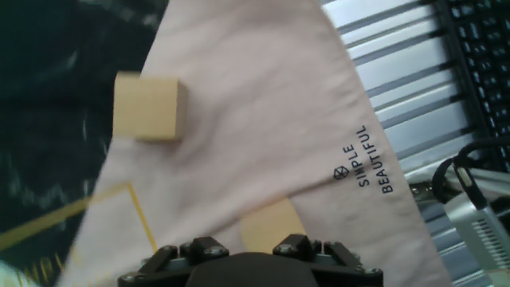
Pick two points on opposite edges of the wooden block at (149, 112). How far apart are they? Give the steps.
Real span ≈ 6.0 cm
Edge pixels: (148, 140), (151, 78)
Span in the image = √((151 - 148)² + (140 - 78)²) = 62 px
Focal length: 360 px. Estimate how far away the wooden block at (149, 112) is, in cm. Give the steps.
Depth = focal length × real span / span in the image = 360 × 6.0 / 62 = 34.8 cm
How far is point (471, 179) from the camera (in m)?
0.229
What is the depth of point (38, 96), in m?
0.408
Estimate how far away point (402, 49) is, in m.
0.419
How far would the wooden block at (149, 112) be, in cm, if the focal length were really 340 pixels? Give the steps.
Depth = focal length × real span / span in the image = 340 × 6.0 / 62 = 32.9 cm
